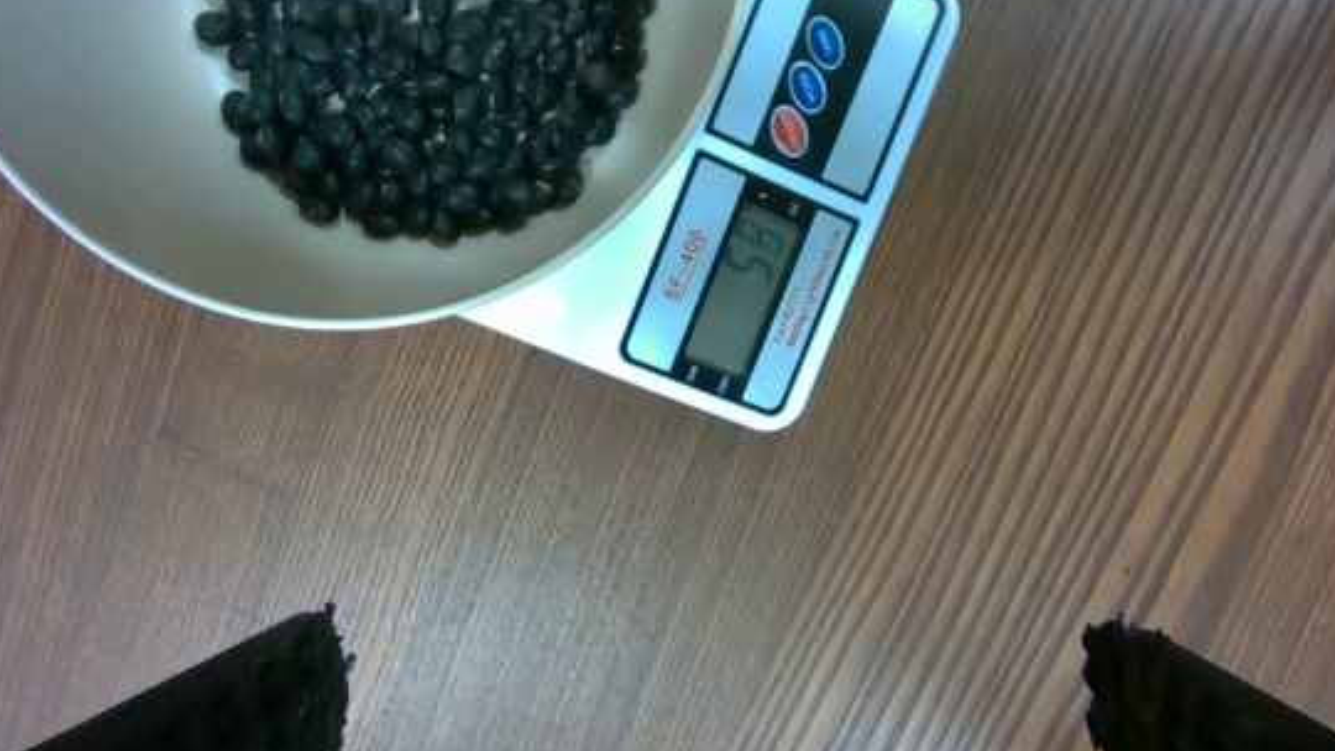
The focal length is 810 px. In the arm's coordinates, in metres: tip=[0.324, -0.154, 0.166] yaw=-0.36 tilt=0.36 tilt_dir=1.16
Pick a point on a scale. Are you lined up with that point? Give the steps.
Scale: pixel (698, 305)
Going straight down, the gripper lands at: (724, 428)
Error right in the image ≈ -0.008 m
Error up in the image ≈ 0.042 m
Image right, in the arm's axes = (cos(yaw), sin(yaw)) = (cos(-0.36), sin(-0.36)) = (0.936, -0.352)
Image up, in the arm's axes = (-sin(yaw), cos(yaw)) = (0.352, 0.936)
Move = error right × image right + error up × image up = -0.008 × (0.936, -0.352) + 0.042 × (0.352, 0.936) = (0.007, 0.042) m
Target = tip + move = (0.324, -0.154) + (0.007, 0.042) = (0.331, -0.112) m
Distance to move = √(0.007² + 0.042²) = 0.043 m
Lined up (within 0.02 m)? 0.043 ≥ 0.02, so no
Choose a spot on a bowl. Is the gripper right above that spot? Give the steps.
Bowl: pixel (87, 82)
Going straight down, the gripper lands at: (724, 428)
Error right in the image ≈ -0.148 m
Error up in the image ≈ 0.093 m
Image right, in the arm's axes = (cos(yaw), sin(yaw)) = (cos(-0.36), sin(-0.36)) = (0.936, -0.352)
Image up, in the arm's axes = (-sin(yaw), cos(yaw)) = (0.352, 0.936)
Move = error right × image right + error up × image up = -0.148 × (0.936, -0.352) + 0.093 × (0.352, 0.936) = (-0.106, 0.139) m
Target = tip + move = (0.324, -0.154) + (-0.106, 0.139) = (0.218, -0.015) m
Distance to move = √((-0.106)² + 0.139²) = 0.175 m
Lined up (within 0.02 m)? 0.175 ≥ 0.02, so no
